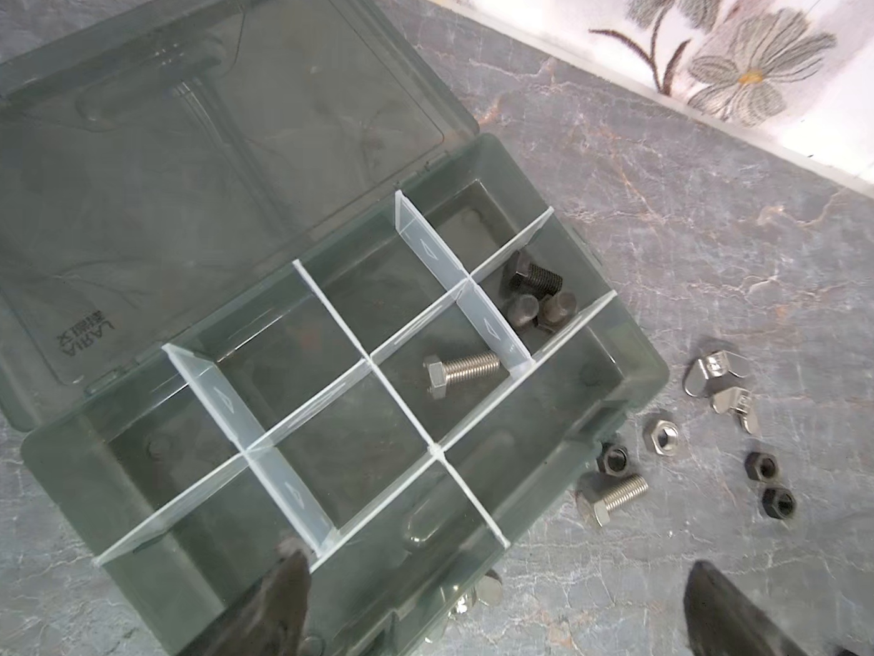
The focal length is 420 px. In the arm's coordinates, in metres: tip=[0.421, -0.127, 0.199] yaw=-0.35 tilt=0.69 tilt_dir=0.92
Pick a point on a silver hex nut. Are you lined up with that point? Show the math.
Silver hex nut: at (665, 433)
Spot straight below the gripper: (422, 480)
Offset right in the image ≈ 0.182 m
Offset up in the image ≈ 0.027 m
Image right, in the arm's axes = (cos(yaw), sin(yaw)) = (cos(-0.35), sin(-0.35)) = (0.939, -0.343)
Image up, in the arm's axes = (-sin(yaw), cos(yaw)) = (0.343, 0.939)
Move = offset right × image right + offset up × image up = 0.182 × (0.939, -0.343) + 0.027 × (0.343, 0.939) = (0.180, -0.037) m
Goal = tip + move = (0.421, -0.127) + (0.180, -0.037) = (0.601, -0.164) m
Distance to move = √(0.180² + (-0.037)²) = 0.184 m
Lined up (within 0.02 m)? 0.184 ≥ 0.02, so no
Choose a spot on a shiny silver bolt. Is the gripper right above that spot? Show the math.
Shiny silver bolt: at (461, 370)
Spot straight below the gripper: (422, 480)
Offset right in the image ≈ 0.022 m
Offset up in the image ≈ 0.067 m
Image right, in the arm's axes = (cos(yaw), sin(yaw)) = (cos(-0.35), sin(-0.35)) = (0.939, -0.343)
Image up, in the arm's axes = (-sin(yaw), cos(yaw)) = (0.343, 0.939)
Move = offset right × image right + offset up × image up = 0.022 × (0.939, -0.343) + 0.067 × (0.343, 0.939) = (0.044, 0.055) m
Goal = tip + move = (0.421, -0.127) + (0.044, 0.055) = (0.465, -0.072) m
Distance to move = √(0.044² + 0.055²) = 0.070 m
Lined up (within 0.02 m)? 0.070 ≥ 0.02, so no
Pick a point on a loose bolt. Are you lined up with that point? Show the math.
Loose bolt: at (611, 498)
Spot straight below the gripper: (422, 480)
Offset right in the image ≈ 0.127 m
Offset up in the image ≈ -0.013 m
Image right, in the arm's axes = (cos(yaw), sin(yaw)) = (cos(-0.35), sin(-0.35)) = (0.939, -0.343)
Image up, in the arm's axes = (-sin(yaw), cos(yaw)) = (0.343, 0.939)
Move = offset right × image right + offset up × image up = 0.127 × (0.939, -0.343) + (-0.013) × (0.343, 0.939) = (0.115, -0.056) m
Goal = tip + move = (0.421, -0.127) + (0.115, -0.056) = (0.536, -0.183) m
Distance to move = √(0.115² + (-0.056)²) = 0.128 m
Lined up (within 0.02 m)? 0.128 ≥ 0.02, so no
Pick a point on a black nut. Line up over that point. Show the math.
Black nut: at (615, 458)
Spot straight below the gripper: (422, 480)
Offset right in the image ≈ 0.137 m
Offset up in the image ≈ 0.011 m
Image right, in the arm's axes = (cos(yaw), sin(yaw)) = (cos(-0.35), sin(-0.35)) = (0.939, -0.343)
Image up, in the arm's axes = (-sin(yaw), cos(yaw)) = (0.343, 0.939)
Move = offset right × image right + offset up × image up = 0.137 × (0.939, -0.343) + 0.011 × (0.343, 0.939) = (0.132, -0.037) m
Goal = tip + move = (0.421, -0.127) + (0.132, -0.037) = (0.553, -0.164) m
Distance to move = √(0.132² + (-0.037)²) = 0.137 m
Lined up already (within 0.02 m)? 0.137 ≥ 0.02, so no
